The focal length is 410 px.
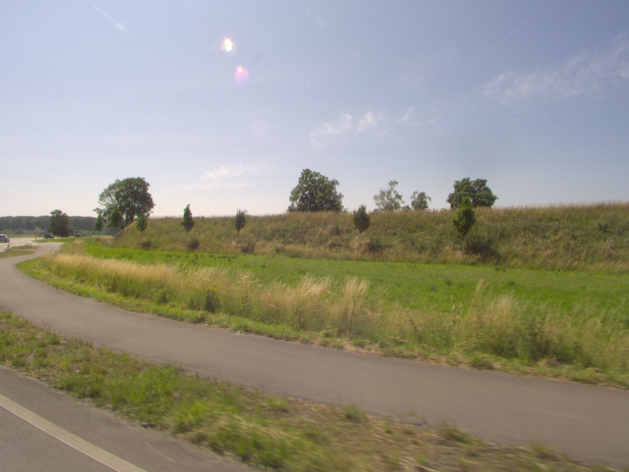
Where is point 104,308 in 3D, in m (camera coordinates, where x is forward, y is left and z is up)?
(11.05, 5.83, -1.93)

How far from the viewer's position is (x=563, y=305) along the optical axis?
17341mm

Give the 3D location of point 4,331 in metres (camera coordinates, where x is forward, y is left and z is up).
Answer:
(6.97, 5.51, -1.63)

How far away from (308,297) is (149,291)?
6.89 meters

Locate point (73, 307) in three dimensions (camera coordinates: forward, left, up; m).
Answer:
(10.92, 6.66, -1.90)

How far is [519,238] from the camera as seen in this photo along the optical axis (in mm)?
42752

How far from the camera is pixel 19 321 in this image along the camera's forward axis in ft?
26.5

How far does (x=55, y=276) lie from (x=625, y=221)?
47095 millimetres

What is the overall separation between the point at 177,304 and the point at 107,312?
83.1 inches

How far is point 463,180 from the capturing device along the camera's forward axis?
65796mm

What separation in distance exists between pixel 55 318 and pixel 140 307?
86.3 inches

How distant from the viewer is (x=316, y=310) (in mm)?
9461

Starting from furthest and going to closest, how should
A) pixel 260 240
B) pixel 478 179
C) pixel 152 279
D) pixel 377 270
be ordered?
1. pixel 478 179
2. pixel 260 240
3. pixel 377 270
4. pixel 152 279

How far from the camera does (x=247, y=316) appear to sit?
10086 mm

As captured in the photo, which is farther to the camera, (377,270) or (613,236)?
(613,236)

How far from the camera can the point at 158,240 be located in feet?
214

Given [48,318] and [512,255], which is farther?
[512,255]

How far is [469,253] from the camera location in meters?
42.4

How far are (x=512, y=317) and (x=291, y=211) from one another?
211ft

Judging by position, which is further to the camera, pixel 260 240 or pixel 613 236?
pixel 260 240

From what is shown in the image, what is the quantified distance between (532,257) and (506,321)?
3652 centimetres

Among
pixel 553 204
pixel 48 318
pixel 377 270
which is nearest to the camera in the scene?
pixel 48 318

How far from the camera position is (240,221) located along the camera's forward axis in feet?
186
